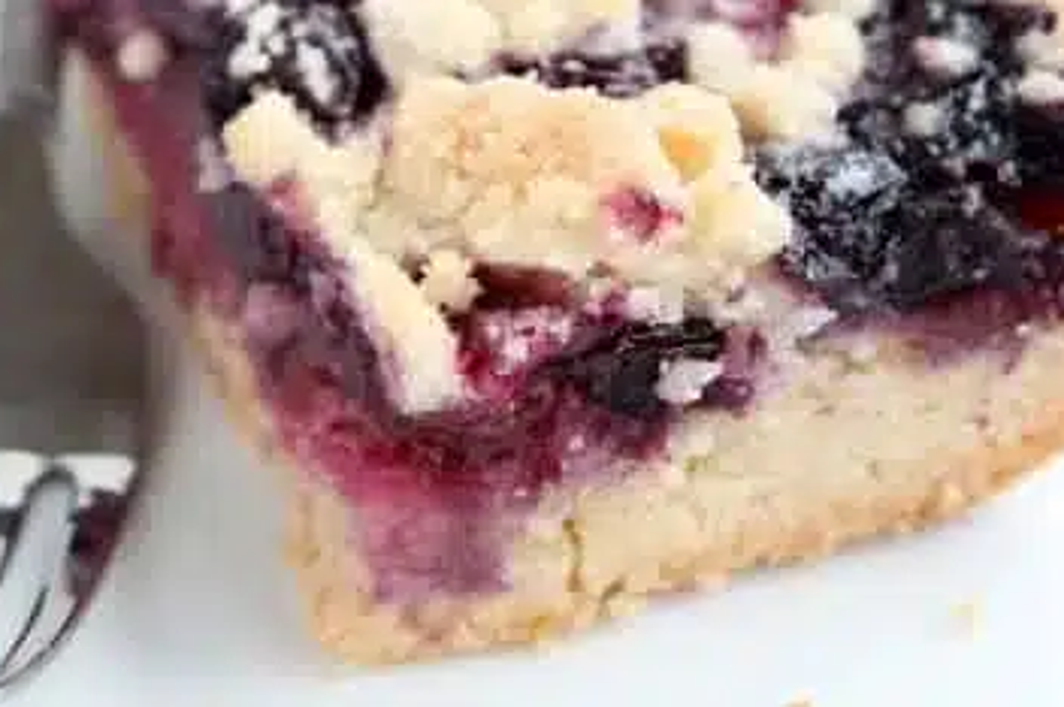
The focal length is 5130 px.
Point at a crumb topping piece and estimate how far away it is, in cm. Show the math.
Pixel: (527, 185)
Edges: (231, 161), (781, 209)
Apparent span = sqrt((781 - 231)^2 + (209 - 161)^2) = 552 px
Actual span ≈ 3.7 cm
Distance = focal length * actual span / apparent span = 5130 * 3.7 / 552 = 34.4 cm
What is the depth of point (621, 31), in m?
0.358
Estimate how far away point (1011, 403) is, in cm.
35.7
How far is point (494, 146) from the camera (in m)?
0.343
